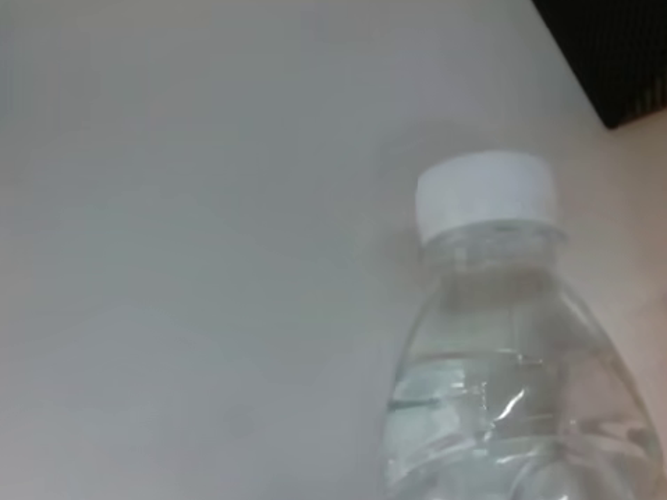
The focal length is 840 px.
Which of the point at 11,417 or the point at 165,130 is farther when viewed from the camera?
the point at 165,130

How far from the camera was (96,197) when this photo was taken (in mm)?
218

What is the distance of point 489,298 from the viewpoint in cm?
20.6

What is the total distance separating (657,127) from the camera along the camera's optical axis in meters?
0.24

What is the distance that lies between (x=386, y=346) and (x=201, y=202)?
61 millimetres

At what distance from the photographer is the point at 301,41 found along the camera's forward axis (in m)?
0.24

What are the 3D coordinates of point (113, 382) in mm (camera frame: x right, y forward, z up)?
(-53, 203, -32)

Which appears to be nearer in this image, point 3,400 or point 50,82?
point 3,400

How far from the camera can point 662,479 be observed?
0.21m

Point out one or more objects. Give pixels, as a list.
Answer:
- bottle (515, 414)

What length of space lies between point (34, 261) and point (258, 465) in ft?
0.25

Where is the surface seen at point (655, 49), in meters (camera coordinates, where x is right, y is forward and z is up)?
(0.078, 0.209, 0.048)

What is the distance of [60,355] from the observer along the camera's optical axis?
0.667 ft

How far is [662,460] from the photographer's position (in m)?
0.21

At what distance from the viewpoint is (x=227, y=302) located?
8.33 inches

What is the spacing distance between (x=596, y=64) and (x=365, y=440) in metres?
0.12

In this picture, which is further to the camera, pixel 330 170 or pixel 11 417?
pixel 330 170

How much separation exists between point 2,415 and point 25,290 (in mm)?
31
